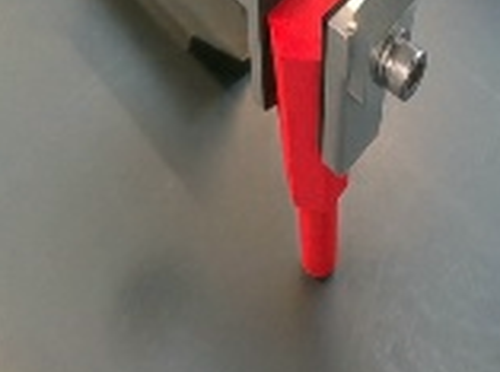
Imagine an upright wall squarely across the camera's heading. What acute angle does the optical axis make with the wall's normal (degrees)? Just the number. 54
